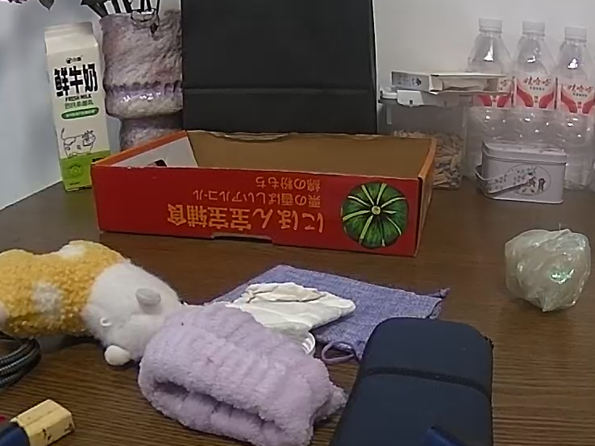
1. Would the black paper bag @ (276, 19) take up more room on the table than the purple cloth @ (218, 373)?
yes
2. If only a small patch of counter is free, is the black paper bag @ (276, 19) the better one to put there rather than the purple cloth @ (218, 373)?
no
